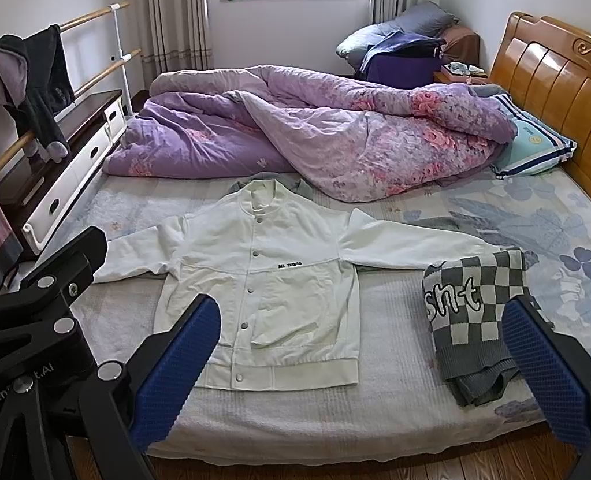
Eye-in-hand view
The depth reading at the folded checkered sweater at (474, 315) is 61 cm.
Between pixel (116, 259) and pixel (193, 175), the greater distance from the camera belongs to pixel (193, 175).
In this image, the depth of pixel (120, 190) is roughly 110 cm.
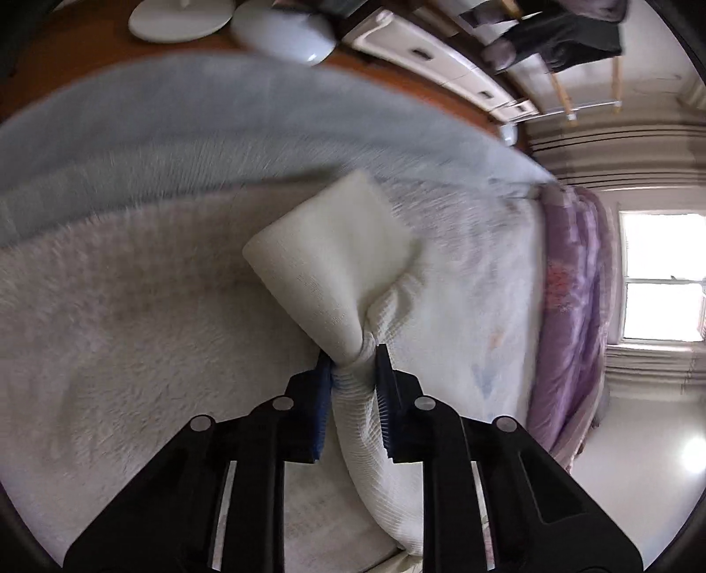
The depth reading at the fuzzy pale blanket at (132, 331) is 10 cm.
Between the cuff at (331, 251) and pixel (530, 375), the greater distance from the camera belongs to pixel (530, 375).
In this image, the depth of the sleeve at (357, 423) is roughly 12 cm.
